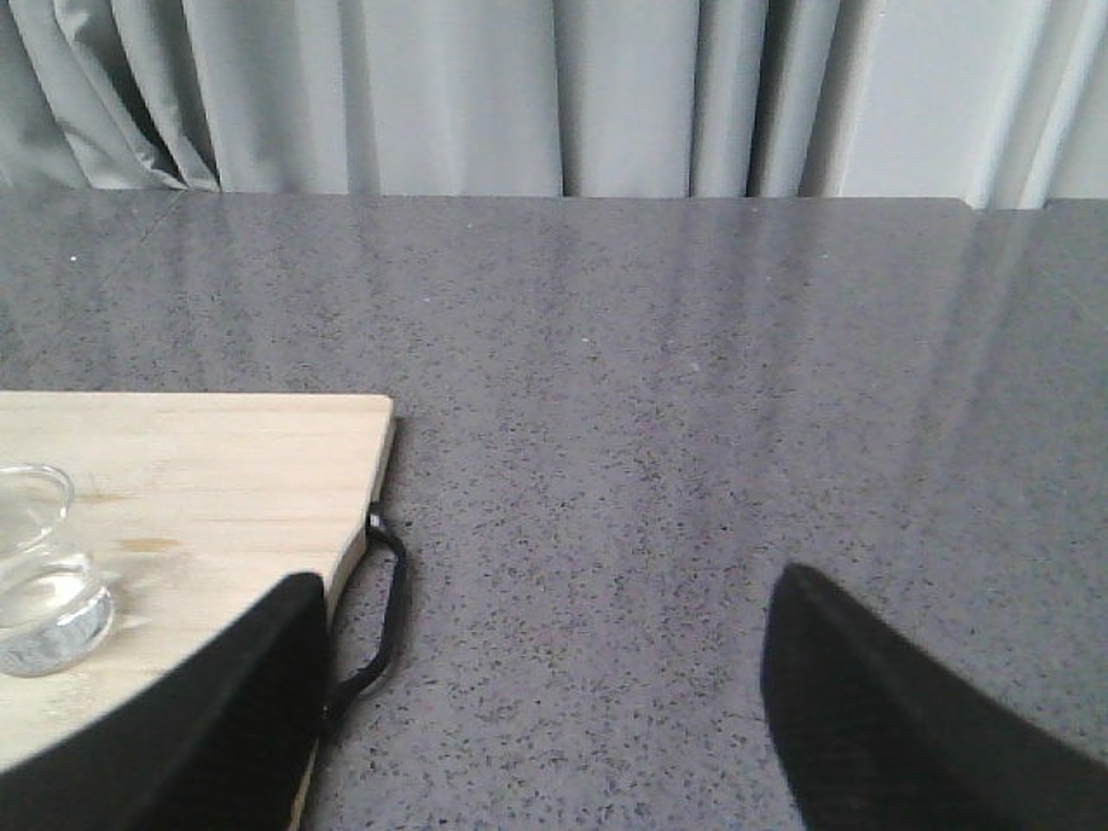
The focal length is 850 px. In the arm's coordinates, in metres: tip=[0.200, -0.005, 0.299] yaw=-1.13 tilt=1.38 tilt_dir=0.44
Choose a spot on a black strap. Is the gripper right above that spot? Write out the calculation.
Black strap: at (399, 599)
Where the gripper would land: below the picture
Gap right in the picture ≈ -0.069 m
Gap up in the picture ≈ 0.171 m
Picture right, in the arm's axes = (cos(yaw), sin(yaw)) = (cos(-1.13), sin(-1.13)) = (0.427, -0.904)
Picture up, in the arm's axes = (-sin(yaw), cos(yaw)) = (0.904, 0.427)
Move = gap right × picture right + gap up × picture up = -0.069 × (0.427, -0.904) + 0.171 × (0.904, 0.427) = (0.125, 0.135) m
Target = tip + move = (0.200, -0.005) + (0.125, 0.135) = (0.325, 0.130) m
Distance to move = √(0.125² + 0.135²) = 0.184 m
Lined up (within 0.02 m)? 0.184 ≥ 0.02, so no
